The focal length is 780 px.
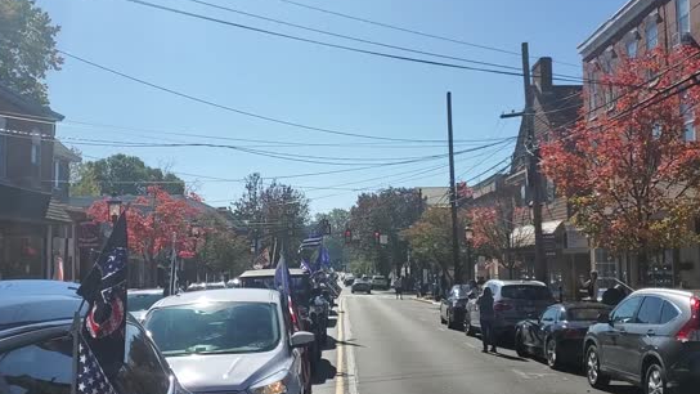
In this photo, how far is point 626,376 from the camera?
11.3 metres

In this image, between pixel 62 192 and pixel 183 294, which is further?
pixel 62 192

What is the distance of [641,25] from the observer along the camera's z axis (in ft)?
85.8

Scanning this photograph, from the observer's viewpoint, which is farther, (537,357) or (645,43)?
(645,43)

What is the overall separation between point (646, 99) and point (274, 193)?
52385 millimetres

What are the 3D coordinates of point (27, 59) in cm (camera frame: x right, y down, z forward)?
(-1862, -792, 4507)

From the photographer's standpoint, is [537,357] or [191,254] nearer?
[537,357]

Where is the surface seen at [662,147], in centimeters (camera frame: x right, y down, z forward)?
(695, -110, 1738)

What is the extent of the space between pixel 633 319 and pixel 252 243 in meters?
54.7

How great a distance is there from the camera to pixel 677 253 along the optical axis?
75.9ft

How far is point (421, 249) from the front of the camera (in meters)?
50.9

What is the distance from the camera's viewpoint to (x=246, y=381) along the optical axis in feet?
20.9

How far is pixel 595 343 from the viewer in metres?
12.7

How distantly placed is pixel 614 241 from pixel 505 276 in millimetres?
29075

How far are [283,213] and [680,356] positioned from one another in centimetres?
5788

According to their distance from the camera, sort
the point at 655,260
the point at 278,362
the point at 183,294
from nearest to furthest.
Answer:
1. the point at 278,362
2. the point at 183,294
3. the point at 655,260

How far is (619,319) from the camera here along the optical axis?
39.2 ft

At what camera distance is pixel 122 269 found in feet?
11.2

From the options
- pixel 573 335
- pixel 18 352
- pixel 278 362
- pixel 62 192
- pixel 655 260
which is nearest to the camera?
pixel 18 352

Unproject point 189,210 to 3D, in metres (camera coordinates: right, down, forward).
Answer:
(-8.73, 0.74, 42.57)

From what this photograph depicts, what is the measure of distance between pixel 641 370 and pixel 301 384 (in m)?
5.29

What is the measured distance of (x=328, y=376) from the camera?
46.3ft

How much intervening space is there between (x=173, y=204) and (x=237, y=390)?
34558 mm
